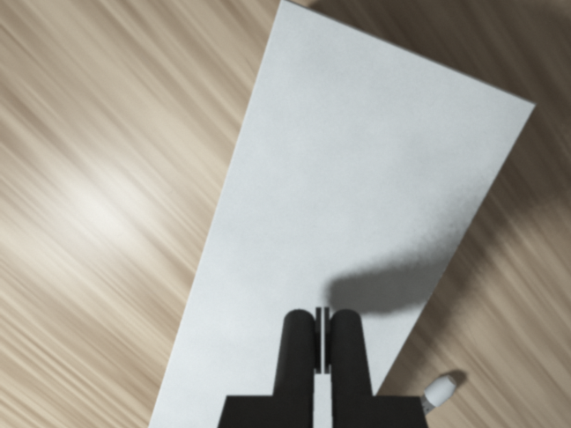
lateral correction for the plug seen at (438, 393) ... right
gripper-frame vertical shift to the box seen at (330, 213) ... up by 4.4 cm
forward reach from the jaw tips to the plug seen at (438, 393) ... 5.5 cm
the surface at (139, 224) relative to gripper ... left by 10.3 cm / up by 1.7 cm / forward by 7.2 cm
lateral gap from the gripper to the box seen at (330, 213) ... right by 0.3 cm
